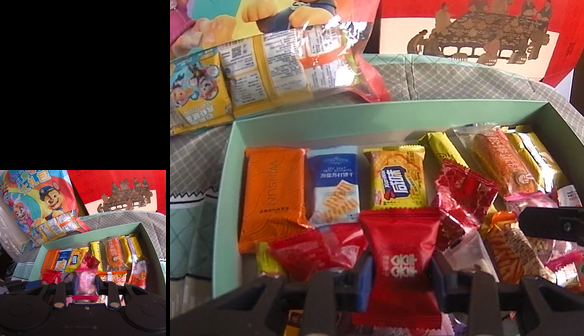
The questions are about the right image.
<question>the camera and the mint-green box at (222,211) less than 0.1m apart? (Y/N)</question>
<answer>N</answer>
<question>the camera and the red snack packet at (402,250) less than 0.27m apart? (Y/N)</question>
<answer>Y</answer>
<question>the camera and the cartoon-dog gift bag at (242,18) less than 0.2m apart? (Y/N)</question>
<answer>N</answer>
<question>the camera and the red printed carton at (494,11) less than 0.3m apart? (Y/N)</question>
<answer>N</answer>
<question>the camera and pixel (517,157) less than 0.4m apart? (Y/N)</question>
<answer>Y</answer>
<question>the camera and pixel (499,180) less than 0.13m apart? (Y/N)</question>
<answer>N</answer>
